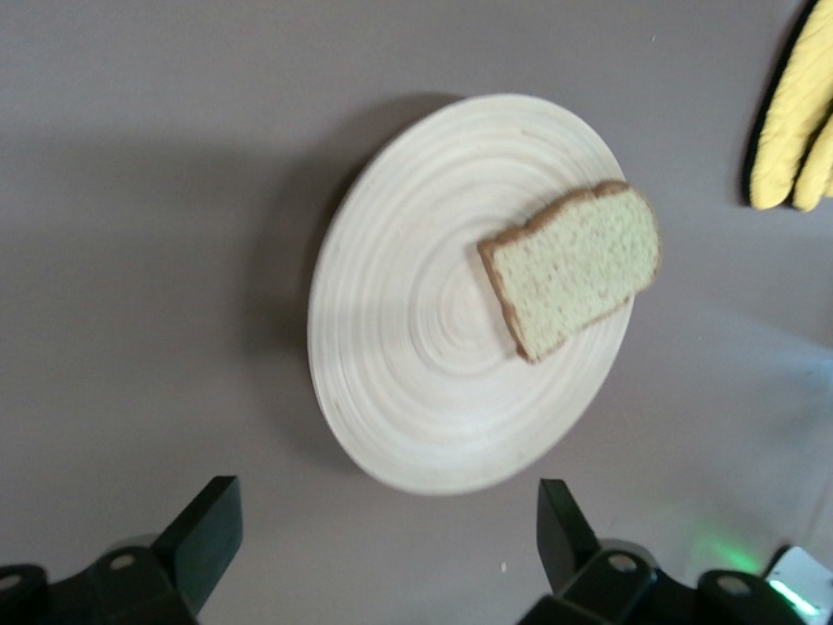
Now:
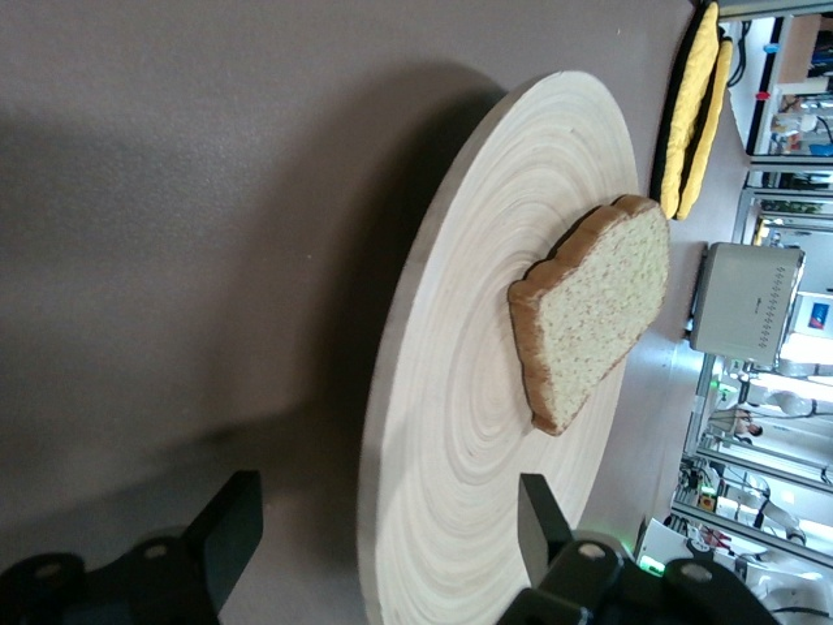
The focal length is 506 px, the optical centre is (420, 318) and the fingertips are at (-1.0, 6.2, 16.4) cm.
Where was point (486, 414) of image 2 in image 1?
[458, 330]
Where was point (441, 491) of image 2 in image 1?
[407, 368]
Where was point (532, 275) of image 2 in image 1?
[499, 235]
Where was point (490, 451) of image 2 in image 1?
[463, 358]
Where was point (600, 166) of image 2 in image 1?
[572, 157]
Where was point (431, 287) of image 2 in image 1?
[372, 227]
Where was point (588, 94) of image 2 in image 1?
[528, 108]
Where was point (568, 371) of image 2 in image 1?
[537, 313]
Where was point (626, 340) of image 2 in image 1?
[610, 300]
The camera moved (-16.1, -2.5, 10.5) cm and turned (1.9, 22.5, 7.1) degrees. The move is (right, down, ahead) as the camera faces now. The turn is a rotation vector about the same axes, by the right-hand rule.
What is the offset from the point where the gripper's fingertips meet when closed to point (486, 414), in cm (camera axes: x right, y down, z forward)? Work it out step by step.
Match in image 1: (458, 330)
Lens distortion: small
Corrected for the turn = (458, 330) rotated by (-1.9, -22.5, -7.1) degrees = (256, 356)
Shift in x = 256 - 486 = -230 px
Pixels from centre = 256 - 420 = -164 px
Depth = (focal length * move right - pixels from centre * move ahead) / shift = (506 * (-16.1) - (-164) * 10.5) / (-230) = (-8146.6 - (-1722)) / (-230) = -6424.6 / (-230) = 27.9 cm
Right of the camera = (x - centre x) * depth / focal length = (486 - 420) * 27.9 / 506 = 3.6 cm
Down from the camera = (y - centre y) * depth / focal length = (414 - 318) * 27.9 / 506 = 5.3 cm
Offset = (right, down, depth) - fingertips = (3.6, 5.3, 27.9) - (-1.0, 6.2, 16.4) = (4.6, -0.9, 11.5) cm
Between the fingers? no
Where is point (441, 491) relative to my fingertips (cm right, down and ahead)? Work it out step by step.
Match in image 1: (407, 368)
Lens distortion: small
Corrected for the turn = (407, 368) rotated by (-1.9, -22.5, -7.1) degrees = (203, 405)
Shift in x = 203 - 441 = -238 px
Pixels from centre = 203 - 420 = -217 px
Depth = (focal length * move right - pixels from centre * move ahead) / shift = (506 * (-16.1) - (-217) * 10.5) / (-238) = (-8146.6 - (-2278.5)) / (-238) = -5868.1 / (-238) = 24.7 cm
Right of the camera = (x - centre x) * depth / focal length = (441 - 420) * 24.7 / 506 = 1.0 cm
Down from the camera = (y - centre y) * depth / focal length = (491 - 318) * 24.7 / 506 = 8.4 cm
Offset = (right, down, depth) - fingertips = (1.0, 8.4, 24.7) - (-1.0, 6.2, 16.4) = (2.0, 2.2, 8.3) cm
Between the fingers? no
